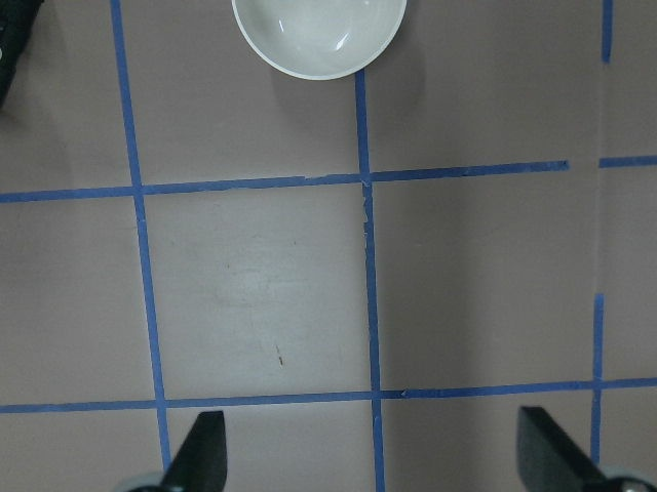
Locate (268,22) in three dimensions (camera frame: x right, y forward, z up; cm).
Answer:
(-6.7, 46.7, 21.7)

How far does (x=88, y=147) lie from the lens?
497mm

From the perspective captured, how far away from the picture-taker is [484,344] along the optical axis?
0.526m

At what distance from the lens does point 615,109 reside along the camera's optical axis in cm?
47.3

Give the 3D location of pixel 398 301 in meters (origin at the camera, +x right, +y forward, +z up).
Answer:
(0.067, 0.520, -0.062)

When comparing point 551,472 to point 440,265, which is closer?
point 551,472

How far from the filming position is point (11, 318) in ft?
1.760

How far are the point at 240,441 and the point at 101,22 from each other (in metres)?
0.471

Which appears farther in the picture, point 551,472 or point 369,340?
point 369,340

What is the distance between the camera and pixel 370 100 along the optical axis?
1.579 ft

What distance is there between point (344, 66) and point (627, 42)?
10.78 inches

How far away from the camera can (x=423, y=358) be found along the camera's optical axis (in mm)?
530

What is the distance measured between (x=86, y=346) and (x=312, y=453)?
0.933 feet

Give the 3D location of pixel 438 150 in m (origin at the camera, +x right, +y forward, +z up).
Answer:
(0.103, 0.488, 0.096)

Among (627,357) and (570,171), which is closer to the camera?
(570,171)

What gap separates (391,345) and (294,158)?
0.750 ft

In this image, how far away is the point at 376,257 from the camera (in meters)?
0.512

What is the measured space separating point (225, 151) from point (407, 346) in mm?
286

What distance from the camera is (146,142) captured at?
495 millimetres

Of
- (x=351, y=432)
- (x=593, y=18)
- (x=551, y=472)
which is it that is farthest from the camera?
(x=351, y=432)

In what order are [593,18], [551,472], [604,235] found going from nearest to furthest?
[551,472]
[593,18]
[604,235]

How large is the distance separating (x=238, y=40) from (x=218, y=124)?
8.4 centimetres

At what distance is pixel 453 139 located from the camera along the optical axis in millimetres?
486
